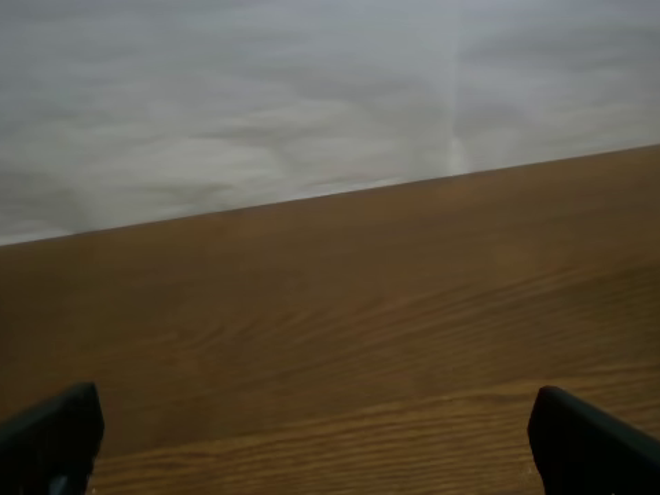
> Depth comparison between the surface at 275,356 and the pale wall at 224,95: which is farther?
The pale wall at 224,95, by depth.
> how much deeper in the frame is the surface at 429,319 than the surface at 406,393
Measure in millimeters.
70 millimeters.
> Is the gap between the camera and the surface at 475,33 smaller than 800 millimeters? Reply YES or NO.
YES
